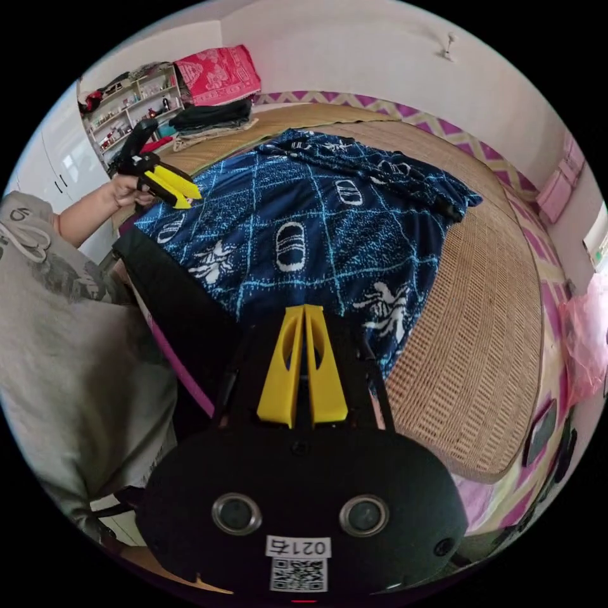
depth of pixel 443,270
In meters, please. roughly 0.216 meters
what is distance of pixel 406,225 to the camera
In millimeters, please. roughly 237 millimeters
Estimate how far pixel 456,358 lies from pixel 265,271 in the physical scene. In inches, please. roughly 10.4 inches
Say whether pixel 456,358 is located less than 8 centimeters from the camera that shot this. no
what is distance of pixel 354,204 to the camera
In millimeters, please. roughly 258 millimeters
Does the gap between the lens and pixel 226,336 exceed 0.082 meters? yes
